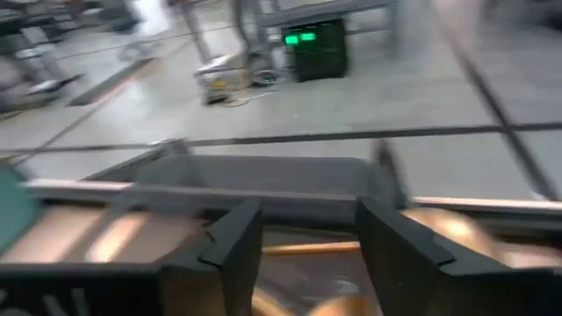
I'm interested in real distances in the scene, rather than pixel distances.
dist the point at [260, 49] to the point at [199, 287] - 337cm
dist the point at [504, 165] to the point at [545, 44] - 168cm
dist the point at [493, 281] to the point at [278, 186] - 21cm
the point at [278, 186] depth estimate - 25cm
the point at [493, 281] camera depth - 4cm
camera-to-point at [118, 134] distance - 257cm
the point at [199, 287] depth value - 5cm
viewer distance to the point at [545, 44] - 232cm
